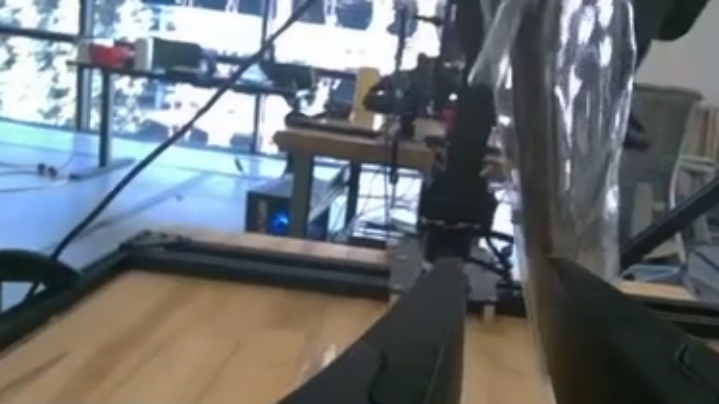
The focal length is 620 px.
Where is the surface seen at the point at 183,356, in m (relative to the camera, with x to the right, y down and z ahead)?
(-0.149, 0.133, 0.573)

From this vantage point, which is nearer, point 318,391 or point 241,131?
point 318,391

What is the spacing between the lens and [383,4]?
14.120 ft

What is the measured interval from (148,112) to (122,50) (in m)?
0.472

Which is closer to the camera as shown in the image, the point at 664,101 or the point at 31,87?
the point at 664,101

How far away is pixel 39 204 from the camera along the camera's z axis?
386.8cm

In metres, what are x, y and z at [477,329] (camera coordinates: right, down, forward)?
(0.129, 0.138, 0.671)

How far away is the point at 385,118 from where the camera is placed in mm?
2015

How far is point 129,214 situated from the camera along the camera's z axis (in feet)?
11.947

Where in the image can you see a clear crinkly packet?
(577, 72)

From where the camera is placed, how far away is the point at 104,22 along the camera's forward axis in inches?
182.48

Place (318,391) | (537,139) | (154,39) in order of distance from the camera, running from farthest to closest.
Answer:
(154,39), (537,139), (318,391)

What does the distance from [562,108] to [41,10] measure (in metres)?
5.233

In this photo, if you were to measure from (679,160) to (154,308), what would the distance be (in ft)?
6.624

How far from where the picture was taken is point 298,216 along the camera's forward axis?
215.4 cm

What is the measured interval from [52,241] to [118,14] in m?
2.003

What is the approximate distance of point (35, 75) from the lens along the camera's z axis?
4724 mm

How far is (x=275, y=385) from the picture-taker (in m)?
0.535
